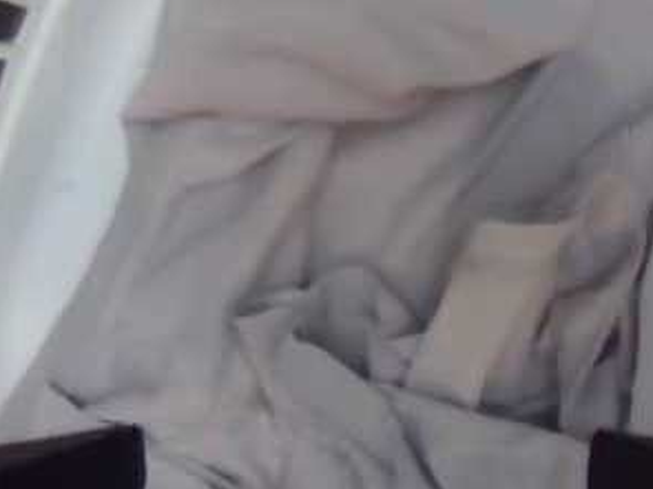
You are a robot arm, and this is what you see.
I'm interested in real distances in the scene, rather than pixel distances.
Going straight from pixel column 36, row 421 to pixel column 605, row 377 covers 0.219 m.
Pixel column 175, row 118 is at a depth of 0.261 m.
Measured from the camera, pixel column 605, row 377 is 0.228 m away.
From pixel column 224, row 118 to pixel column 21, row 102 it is 0.079 m.
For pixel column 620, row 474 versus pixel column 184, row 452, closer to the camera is pixel column 620, row 474.
